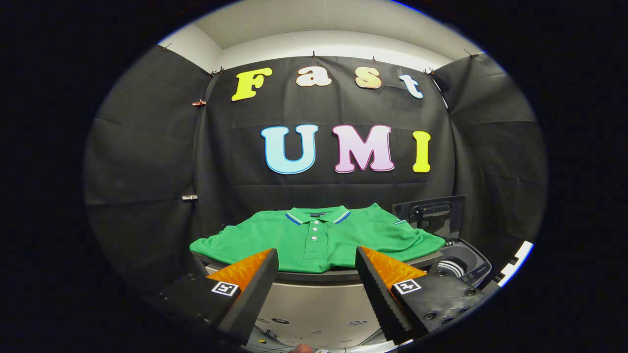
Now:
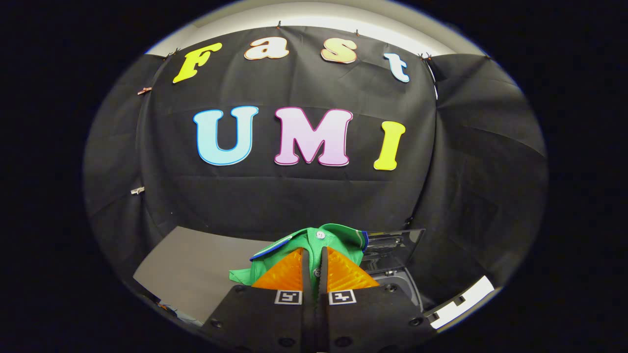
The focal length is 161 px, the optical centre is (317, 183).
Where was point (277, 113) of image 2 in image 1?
[334, 130]
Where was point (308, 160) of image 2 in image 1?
[362, 167]
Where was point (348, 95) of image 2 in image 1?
[383, 114]
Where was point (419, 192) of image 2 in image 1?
[452, 190]
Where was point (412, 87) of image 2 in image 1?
[426, 101]
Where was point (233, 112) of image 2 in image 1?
[297, 129]
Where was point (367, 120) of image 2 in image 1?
[401, 132]
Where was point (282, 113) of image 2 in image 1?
[338, 130]
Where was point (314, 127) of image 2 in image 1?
[364, 140]
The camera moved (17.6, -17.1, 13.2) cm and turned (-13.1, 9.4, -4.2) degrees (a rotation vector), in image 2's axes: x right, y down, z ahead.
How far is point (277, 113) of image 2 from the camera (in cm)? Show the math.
Same point in image 1: (334, 130)
Lens distortion: too large to triangulate
Depth ≈ 65.7 cm
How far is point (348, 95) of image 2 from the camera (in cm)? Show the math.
Same point in image 1: (383, 114)
Lens distortion: too large to triangulate
Depth ≈ 67.4 cm
